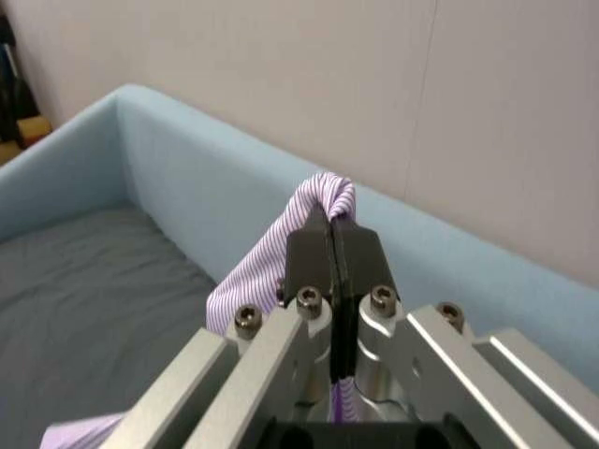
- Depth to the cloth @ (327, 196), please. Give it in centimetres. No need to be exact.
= 14
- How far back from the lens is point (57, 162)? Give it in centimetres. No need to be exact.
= 112
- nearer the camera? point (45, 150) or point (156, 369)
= point (156, 369)
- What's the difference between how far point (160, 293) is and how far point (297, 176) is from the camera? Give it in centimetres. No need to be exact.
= 21
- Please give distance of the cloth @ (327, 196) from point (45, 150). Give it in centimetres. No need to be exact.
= 134
